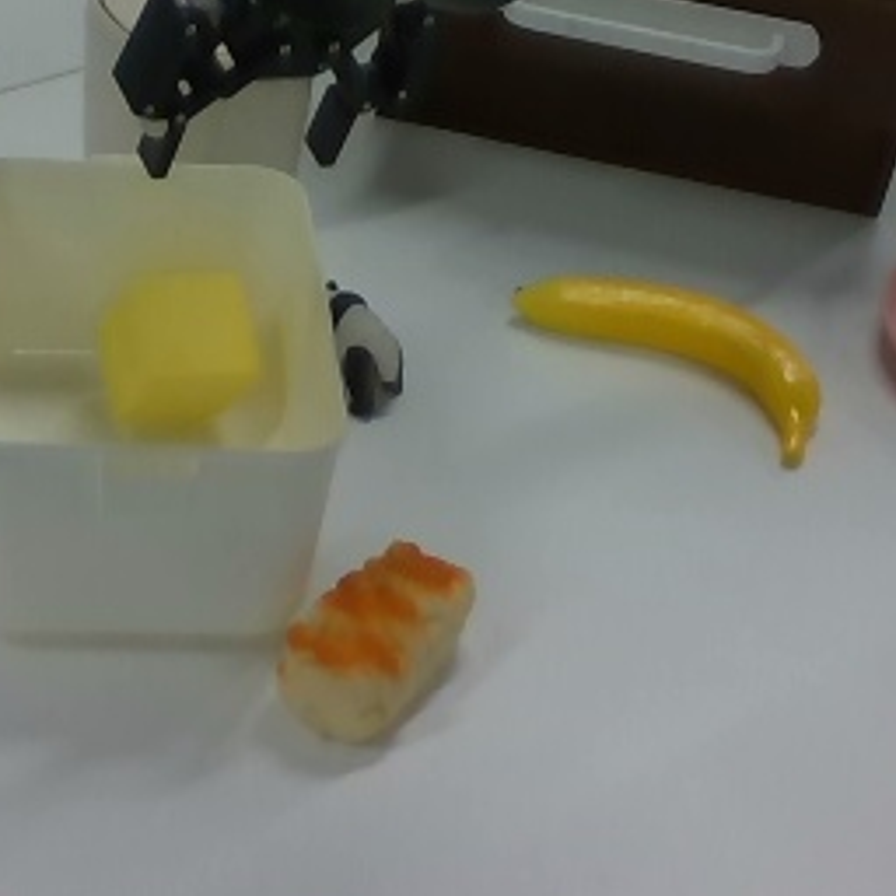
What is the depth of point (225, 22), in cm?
92.9
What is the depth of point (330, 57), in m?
0.96
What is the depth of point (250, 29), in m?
0.93
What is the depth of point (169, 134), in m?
0.97
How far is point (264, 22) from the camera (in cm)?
93.4
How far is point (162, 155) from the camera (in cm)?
97.7
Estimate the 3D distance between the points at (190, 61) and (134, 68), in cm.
2.6
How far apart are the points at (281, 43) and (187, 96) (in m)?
0.05
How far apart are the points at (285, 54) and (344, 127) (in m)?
0.08
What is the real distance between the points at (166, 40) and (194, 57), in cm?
4.1
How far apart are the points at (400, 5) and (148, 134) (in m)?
0.13
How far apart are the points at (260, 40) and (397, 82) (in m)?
0.09
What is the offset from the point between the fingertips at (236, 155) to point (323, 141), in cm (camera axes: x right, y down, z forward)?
4.2, -0.7, 1.1
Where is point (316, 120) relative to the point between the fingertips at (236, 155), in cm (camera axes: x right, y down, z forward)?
3.9, -1.7, 1.5
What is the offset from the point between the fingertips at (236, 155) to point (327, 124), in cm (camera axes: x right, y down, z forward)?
4.4, -1.5, 0.7
